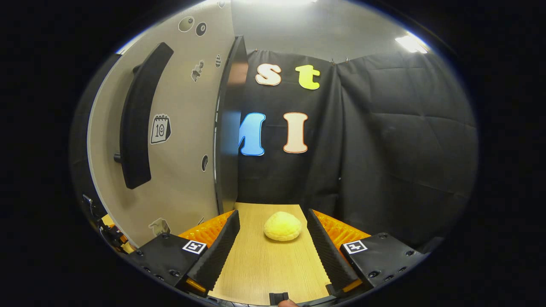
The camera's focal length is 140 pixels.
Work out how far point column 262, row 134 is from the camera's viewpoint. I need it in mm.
Approx. 835 mm.

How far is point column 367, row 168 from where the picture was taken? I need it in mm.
Approx. 661 mm.

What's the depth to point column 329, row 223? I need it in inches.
Approx. 4.2 in.

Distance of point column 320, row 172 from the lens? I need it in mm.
Approx. 880 mm.

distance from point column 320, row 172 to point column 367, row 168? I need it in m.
Approx. 0.322 m.

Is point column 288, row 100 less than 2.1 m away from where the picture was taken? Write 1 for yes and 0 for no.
1

